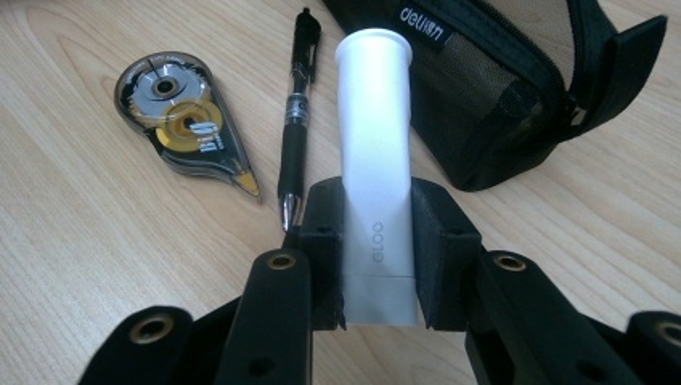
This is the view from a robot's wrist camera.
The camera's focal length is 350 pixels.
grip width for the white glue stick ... 2.0 centimetres
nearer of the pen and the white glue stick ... the white glue stick
